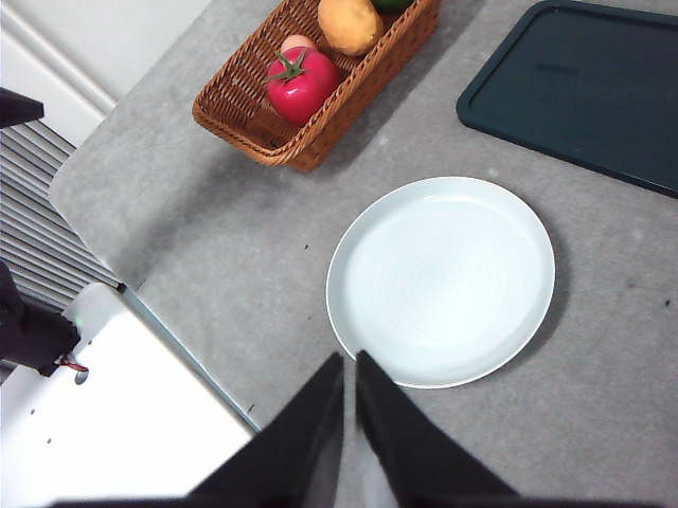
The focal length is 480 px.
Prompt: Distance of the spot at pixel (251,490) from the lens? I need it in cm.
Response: Maybe 6.7 centimetres.

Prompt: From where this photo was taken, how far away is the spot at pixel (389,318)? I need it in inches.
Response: It's about 15.7 inches away.

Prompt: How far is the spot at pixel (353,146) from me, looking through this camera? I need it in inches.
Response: 20.2 inches or so.

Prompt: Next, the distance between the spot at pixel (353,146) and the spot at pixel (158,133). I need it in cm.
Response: My estimate is 32.8 centimetres.

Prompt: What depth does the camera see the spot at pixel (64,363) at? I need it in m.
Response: I'd say 0.528 metres.

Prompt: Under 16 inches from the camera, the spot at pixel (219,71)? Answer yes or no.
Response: No

